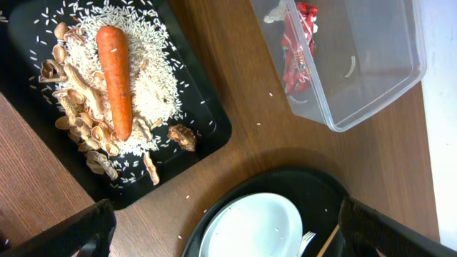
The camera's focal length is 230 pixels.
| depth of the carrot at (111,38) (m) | 0.249 |
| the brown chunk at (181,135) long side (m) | 0.043 |
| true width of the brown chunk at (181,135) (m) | 0.024 |
